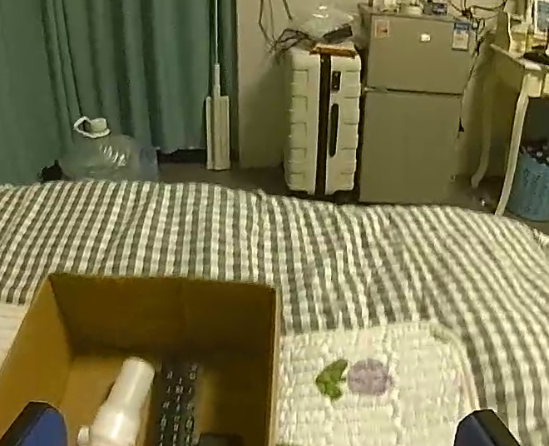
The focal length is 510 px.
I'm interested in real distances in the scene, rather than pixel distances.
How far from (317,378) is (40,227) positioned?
432mm

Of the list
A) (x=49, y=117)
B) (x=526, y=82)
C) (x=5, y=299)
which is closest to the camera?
(x=5, y=299)

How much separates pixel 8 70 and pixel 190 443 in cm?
198.4

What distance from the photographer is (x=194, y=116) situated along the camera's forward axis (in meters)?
2.461

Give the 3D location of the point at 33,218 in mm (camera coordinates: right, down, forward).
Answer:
(-344, -11, 680)

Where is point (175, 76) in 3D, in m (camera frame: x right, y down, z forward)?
(-0.464, -0.701, 2.354)

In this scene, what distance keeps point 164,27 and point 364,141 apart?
1061 mm

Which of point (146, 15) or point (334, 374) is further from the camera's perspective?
point (146, 15)

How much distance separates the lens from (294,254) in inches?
25.43

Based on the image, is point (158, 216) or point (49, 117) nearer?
point (158, 216)

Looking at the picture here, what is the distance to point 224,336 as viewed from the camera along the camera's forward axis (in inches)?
19.18

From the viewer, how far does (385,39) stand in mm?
1812

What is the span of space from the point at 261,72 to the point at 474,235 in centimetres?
180.2

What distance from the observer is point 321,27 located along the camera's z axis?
1.861m

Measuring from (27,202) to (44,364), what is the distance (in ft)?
1.208

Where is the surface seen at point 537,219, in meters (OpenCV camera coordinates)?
(1.164, -0.035, 2.063)

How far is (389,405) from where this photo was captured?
449 millimetres

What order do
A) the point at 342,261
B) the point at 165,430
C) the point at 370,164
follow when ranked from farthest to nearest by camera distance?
the point at 370,164 → the point at 342,261 → the point at 165,430

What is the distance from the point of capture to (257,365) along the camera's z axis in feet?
1.620

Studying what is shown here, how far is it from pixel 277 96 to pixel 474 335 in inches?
78.83

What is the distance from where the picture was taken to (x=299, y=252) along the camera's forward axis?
0.650 metres

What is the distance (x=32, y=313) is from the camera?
1.349 ft

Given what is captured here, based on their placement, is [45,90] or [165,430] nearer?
[165,430]
